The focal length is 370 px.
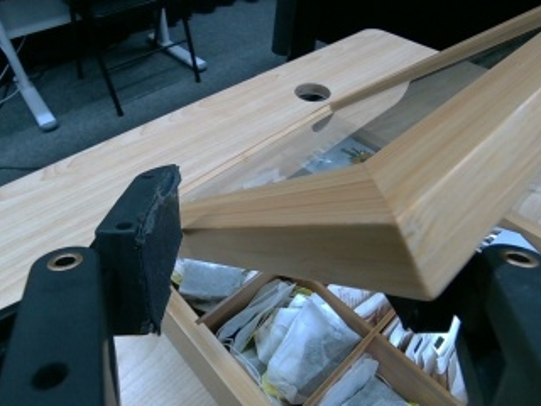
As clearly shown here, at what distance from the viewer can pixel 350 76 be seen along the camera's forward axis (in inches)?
21.71

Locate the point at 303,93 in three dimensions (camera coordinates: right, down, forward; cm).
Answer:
(4.5, -15.2, 51.7)

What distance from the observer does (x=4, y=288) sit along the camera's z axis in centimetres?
28.9

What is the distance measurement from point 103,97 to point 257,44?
935 mm

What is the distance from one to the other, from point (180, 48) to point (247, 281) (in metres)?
2.056

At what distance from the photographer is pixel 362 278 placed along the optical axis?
0.078m

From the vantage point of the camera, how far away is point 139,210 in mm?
83

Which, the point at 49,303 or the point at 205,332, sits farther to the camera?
the point at 205,332

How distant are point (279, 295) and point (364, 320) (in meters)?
0.050

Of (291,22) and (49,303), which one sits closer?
(49,303)

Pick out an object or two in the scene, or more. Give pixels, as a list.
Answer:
- glass-paned wooden lid (409, 195)

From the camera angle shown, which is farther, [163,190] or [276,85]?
[276,85]

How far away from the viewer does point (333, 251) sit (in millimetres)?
79

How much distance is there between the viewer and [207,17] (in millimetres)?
2377

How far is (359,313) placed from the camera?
221 millimetres

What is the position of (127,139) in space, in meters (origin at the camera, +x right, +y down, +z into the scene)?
(-0.172, -0.076, 0.429)

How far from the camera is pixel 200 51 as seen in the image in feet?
6.706

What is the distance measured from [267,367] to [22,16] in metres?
1.899
